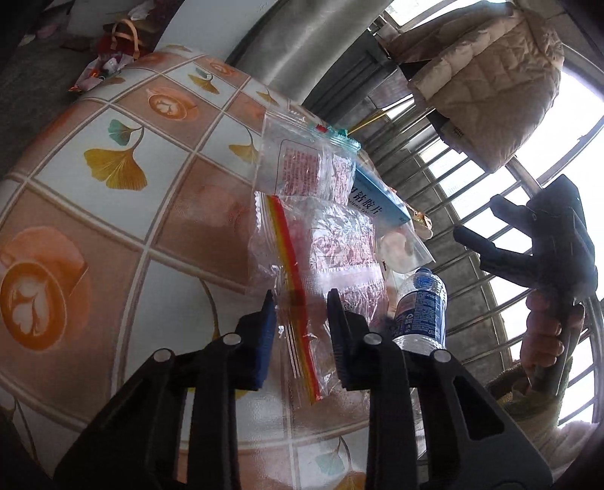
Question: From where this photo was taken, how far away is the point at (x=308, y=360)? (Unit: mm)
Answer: 114 mm

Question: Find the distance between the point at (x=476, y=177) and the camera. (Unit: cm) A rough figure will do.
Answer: 92 cm

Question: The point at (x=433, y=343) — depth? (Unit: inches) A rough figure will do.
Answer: 6 in

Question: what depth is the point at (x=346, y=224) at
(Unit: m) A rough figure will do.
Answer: 0.16 m

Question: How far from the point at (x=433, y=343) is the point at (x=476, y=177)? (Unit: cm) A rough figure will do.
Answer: 115 cm

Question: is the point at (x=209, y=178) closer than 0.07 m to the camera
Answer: Nope

